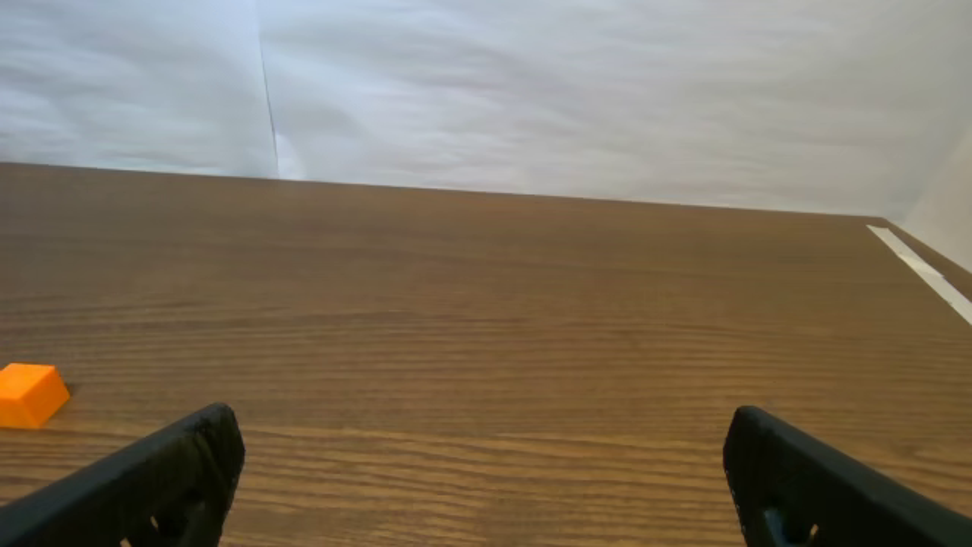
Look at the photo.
For alignment with the orange cube, what lateral step should the arm take?

Roughly 0.265 m to the left for the orange cube.

How far away along the pointing direction is the orange cube from the gripper fingertips?

Looks like 0.144 m.

